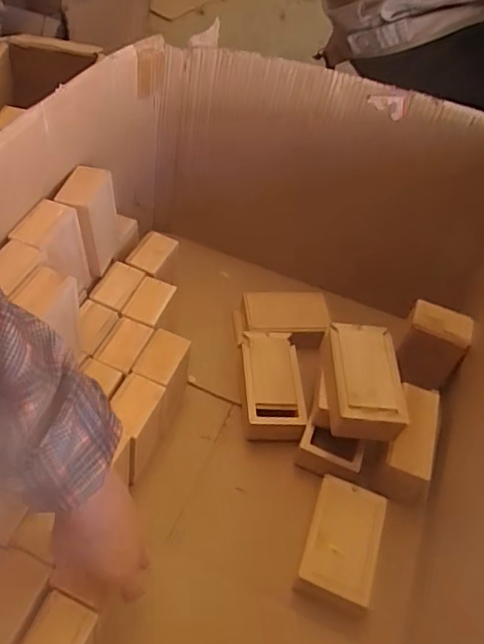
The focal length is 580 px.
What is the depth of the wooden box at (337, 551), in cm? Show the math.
Endpoints: (359, 486), (330, 600)
Real span ≈ 13.2 cm
Span in pixels = √((359 − 330)² + (600 − 486)²) = 118 px
Distance = focal length × real span / span in pixels = 580 × 13.2 / 118 = 64.9 cm
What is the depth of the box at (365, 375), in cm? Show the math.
Endpoints: (357, 325), (371, 441)
Real span ≈ 14.0 cm
Span in pixels = √((371 − 357)² + (441 − 325)²) = 117 px
Distance = focal length × real span / span in pixels = 580 × 14.0 / 117 = 69.4 cm
